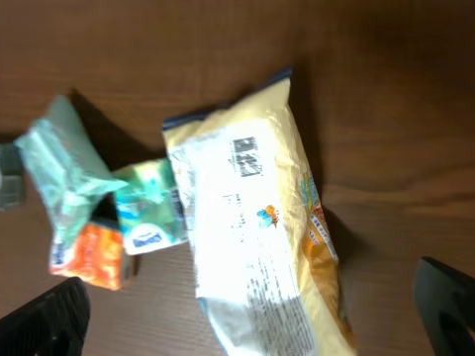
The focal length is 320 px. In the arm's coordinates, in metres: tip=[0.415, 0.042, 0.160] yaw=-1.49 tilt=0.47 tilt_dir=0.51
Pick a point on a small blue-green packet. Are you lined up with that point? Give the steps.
Small blue-green packet: pixel (146, 199)
Where the gripper would land: (276, 230)
Offset right in the picture ≈ -0.105 m
Offset up in the picture ≈ 0.016 m
Picture right, in the arm's axes = (cos(yaw), sin(yaw)) = (cos(-1.49), sin(-1.49)) = (0.081, -0.997)
Picture up, in the arm's axes = (-sin(yaw), cos(yaw)) = (0.997, 0.081)
Move = offset right × picture right + offset up × picture up = -0.105 × (0.081, -0.997) + 0.016 × (0.997, 0.081) = (0.007, 0.106) m
Target = tip + move = (0.415, 0.042) + (0.007, 0.106) = (0.422, 0.148) m
Distance to move = √(0.007² + 0.106²) = 0.106 m
Lined up (within 0.02 m)? 0.106 ≥ 0.02, so no
